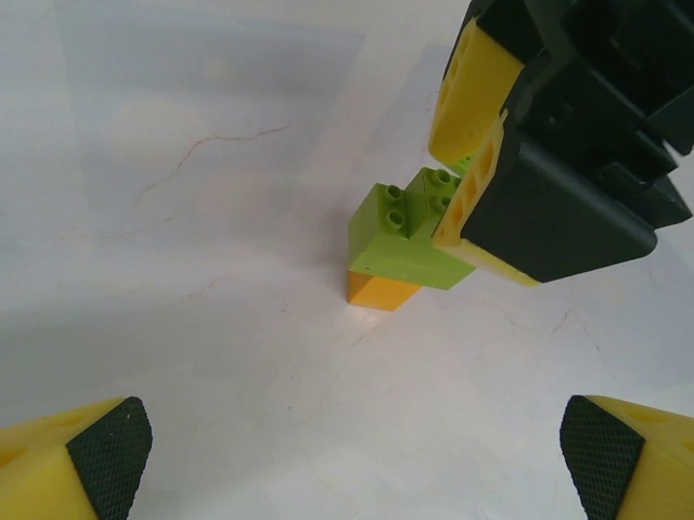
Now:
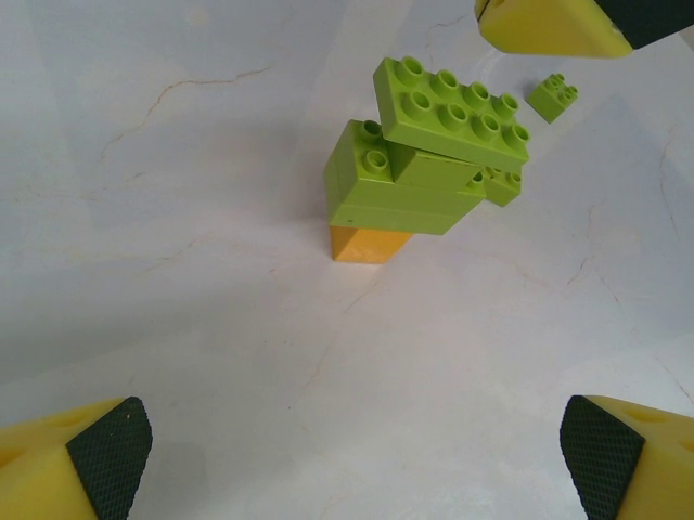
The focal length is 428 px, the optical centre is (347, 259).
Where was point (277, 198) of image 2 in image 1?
[289, 245]
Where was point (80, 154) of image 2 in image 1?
[119, 200]
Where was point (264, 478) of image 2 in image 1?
[270, 503]
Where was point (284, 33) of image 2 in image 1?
[300, 96]
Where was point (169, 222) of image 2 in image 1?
[194, 263]
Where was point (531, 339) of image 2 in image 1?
[518, 383]
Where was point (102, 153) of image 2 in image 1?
[138, 199]
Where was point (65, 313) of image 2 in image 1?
[99, 342]
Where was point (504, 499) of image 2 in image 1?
out of view
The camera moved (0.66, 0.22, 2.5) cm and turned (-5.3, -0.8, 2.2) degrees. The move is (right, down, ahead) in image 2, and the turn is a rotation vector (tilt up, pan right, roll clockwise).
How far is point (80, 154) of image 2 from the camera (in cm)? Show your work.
In image 1: (119, 200)
Lens distortion: small
Without the rotation = (119, 200) rotated by (5.3, 0.8, -2.2) degrees = (120, 168)
Parallax in x = 120 − 80 = 40 px
Pixels from centre = 120 − 347 = -227 px
Depth = (focal length × move right − pixels from centre × move ahead) / parallax = (428 × 0.66 − (-227) × 2.5) / 40 = (282.48 − (-567.5)) / 40 = 849.98 / 40 = 21.2 cm
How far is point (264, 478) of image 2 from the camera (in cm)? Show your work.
In image 1: (270, 503)
Lens distortion: small
Without the rotation = (270, 503) rotated by (5.3, 0.8, -2.2) degrees = (288, 455)
Parallax in x = 288 − 264 = 24 px
Pixels from centre = 288 − 347 = -59 px
Depth = (focal length × move right − pixels from centre × move ahead) / parallax = (428 × 0.66 − (-59) × 2.5) / 24 = (282.48 − (-147.5)) / 24 = 429.98 / 24 = 17.9 cm
